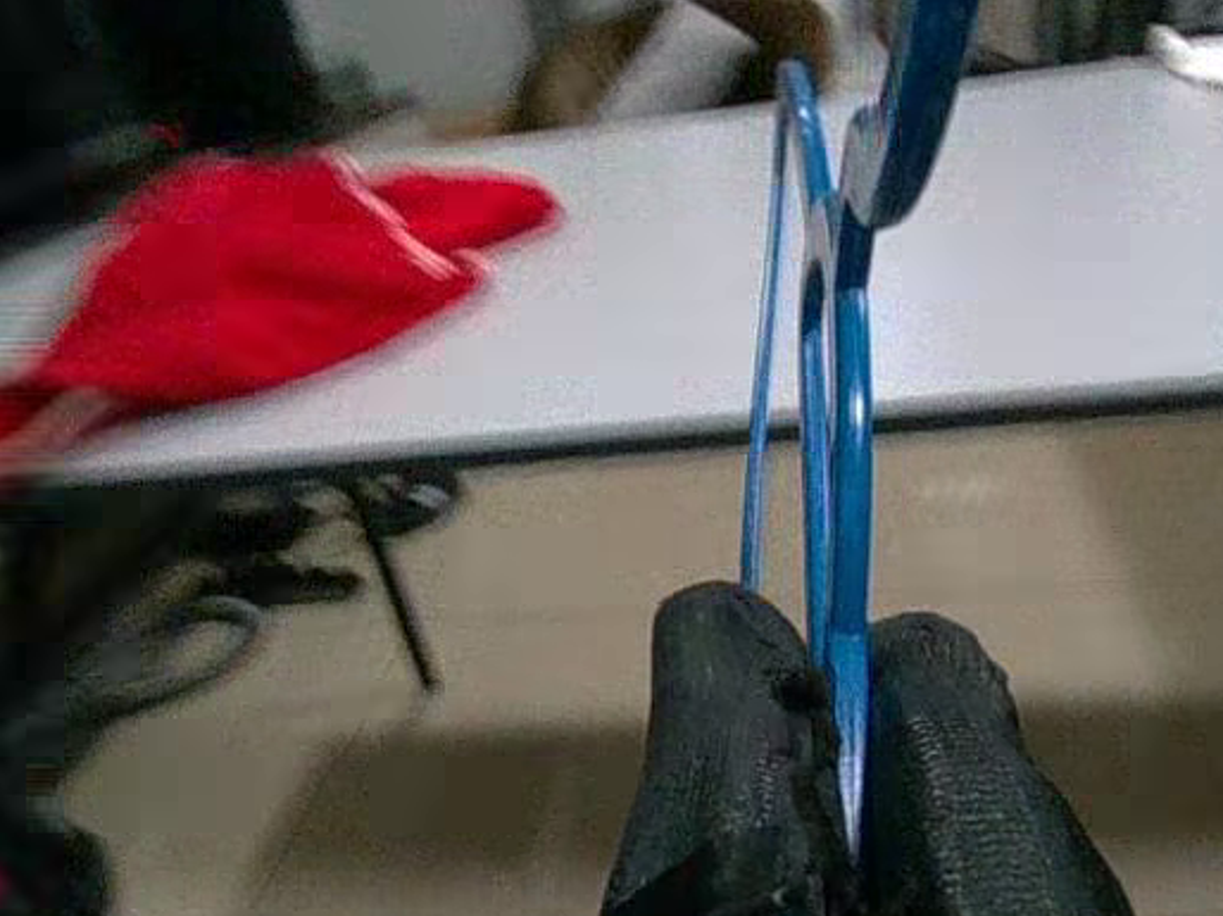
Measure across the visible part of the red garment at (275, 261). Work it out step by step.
True size ≈ 29.1 cm
Endpoints: (48, 335), (532, 179)
Apparent size = √((532 - 48)² + (335 - 179)²) = 509 px
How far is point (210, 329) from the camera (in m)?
0.455
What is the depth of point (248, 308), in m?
0.475
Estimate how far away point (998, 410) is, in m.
0.359
